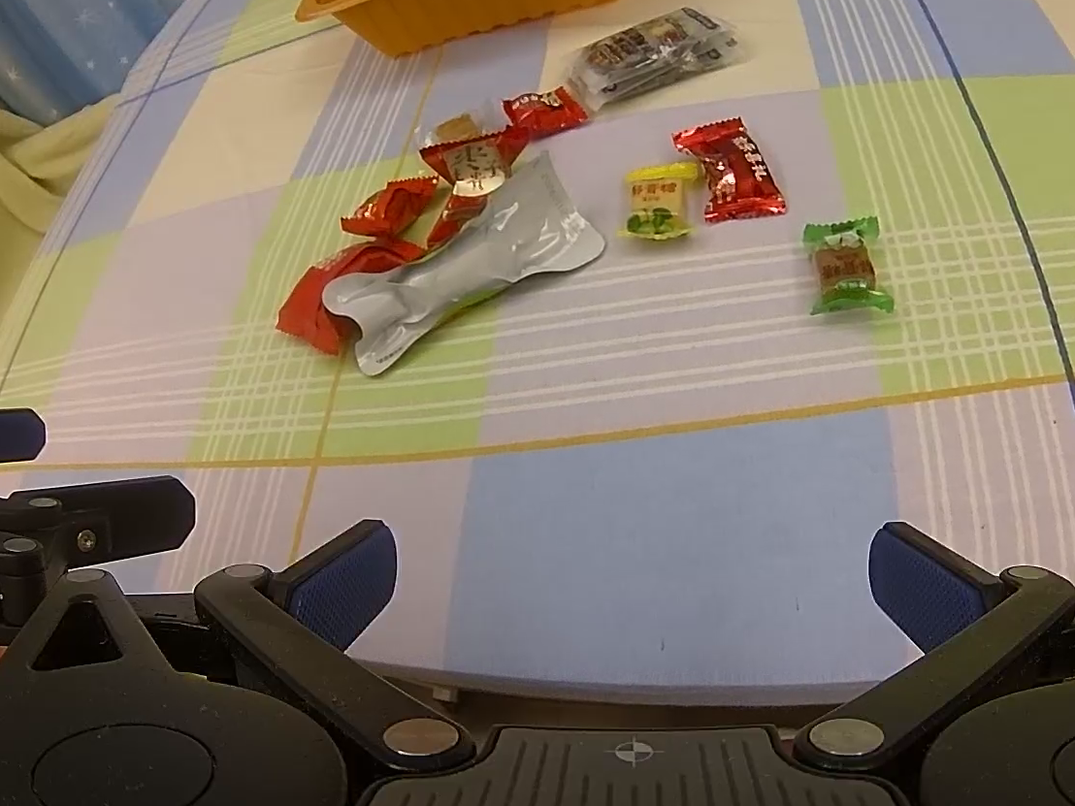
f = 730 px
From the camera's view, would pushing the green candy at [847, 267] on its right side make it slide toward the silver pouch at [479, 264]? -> yes
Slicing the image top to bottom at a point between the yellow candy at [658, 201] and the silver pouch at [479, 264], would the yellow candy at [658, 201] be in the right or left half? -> right
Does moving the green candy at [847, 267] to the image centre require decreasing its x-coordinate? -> yes
